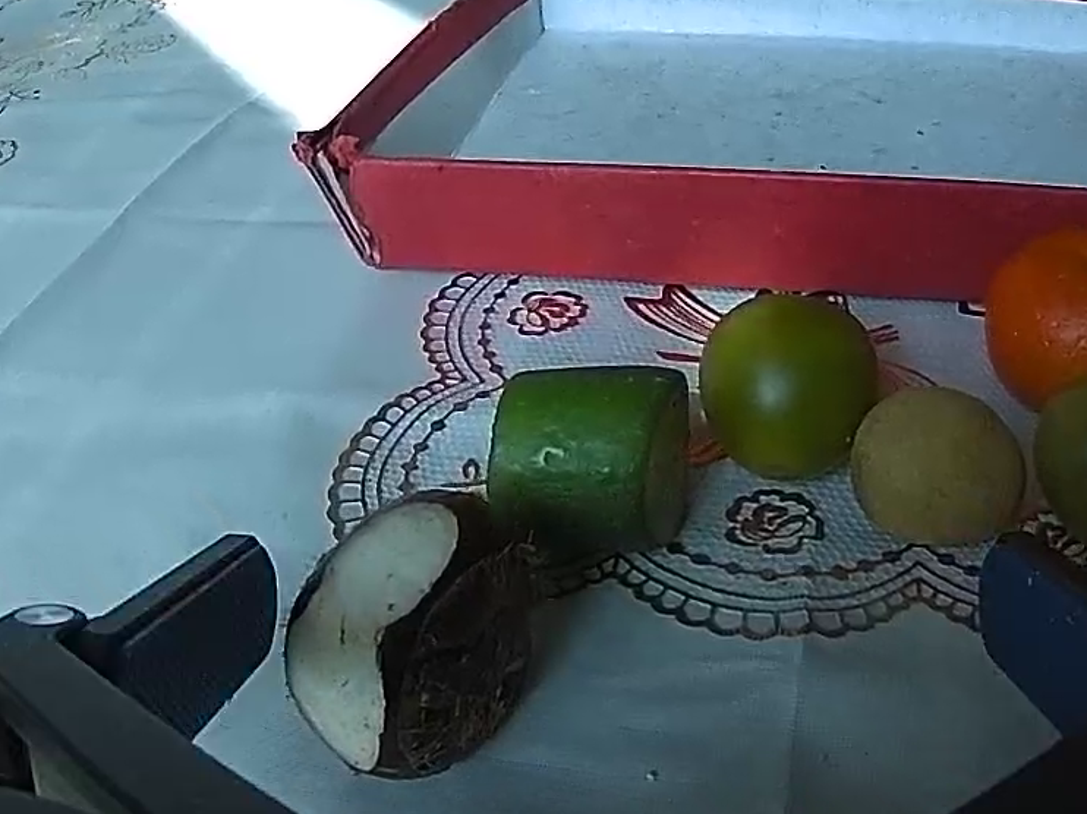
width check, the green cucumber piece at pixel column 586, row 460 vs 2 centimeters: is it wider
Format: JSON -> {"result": true}
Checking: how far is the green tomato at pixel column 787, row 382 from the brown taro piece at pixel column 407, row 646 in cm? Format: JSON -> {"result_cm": 9}
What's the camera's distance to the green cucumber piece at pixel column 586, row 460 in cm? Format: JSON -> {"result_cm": 17}
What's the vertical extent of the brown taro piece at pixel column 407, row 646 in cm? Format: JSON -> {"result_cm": 4}
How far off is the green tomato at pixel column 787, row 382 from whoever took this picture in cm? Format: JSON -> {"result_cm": 19}
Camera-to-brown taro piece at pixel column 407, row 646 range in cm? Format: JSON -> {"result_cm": 13}
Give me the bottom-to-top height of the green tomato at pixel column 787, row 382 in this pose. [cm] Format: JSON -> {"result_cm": 3}
